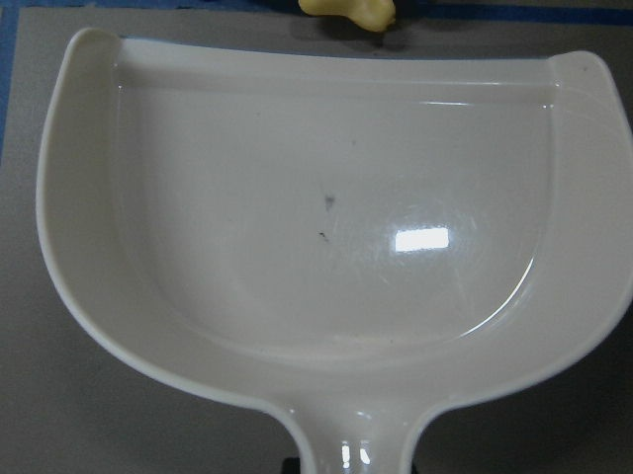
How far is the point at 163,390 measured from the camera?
22.5cm

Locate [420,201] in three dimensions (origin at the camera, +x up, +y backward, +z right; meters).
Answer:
(0.019, -0.226, 0.051)

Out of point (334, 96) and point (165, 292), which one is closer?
point (165, 292)

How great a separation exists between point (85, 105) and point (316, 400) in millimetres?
176

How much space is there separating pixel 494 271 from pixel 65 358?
0.214 meters

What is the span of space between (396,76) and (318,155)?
0.190 feet

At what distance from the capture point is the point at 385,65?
0.237m

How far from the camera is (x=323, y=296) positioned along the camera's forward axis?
0.216m

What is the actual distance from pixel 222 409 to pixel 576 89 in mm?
238

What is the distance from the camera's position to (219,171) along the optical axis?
22.8 centimetres

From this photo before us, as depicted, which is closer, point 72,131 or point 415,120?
point 72,131

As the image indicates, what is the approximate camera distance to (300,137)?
23.2 centimetres

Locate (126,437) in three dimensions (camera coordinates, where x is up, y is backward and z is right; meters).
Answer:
(-0.096, -0.222, -0.092)

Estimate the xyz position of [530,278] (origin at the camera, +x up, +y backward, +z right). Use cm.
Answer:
(-1.9, -21.8, 10.1)

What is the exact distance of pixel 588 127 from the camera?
223mm

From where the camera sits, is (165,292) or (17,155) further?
(17,155)

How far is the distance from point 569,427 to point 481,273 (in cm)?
8.8

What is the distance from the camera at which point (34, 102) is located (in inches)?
9.68

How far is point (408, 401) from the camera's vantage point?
0.167 m

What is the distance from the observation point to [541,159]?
0.232 meters

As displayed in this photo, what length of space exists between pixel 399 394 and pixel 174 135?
161 mm
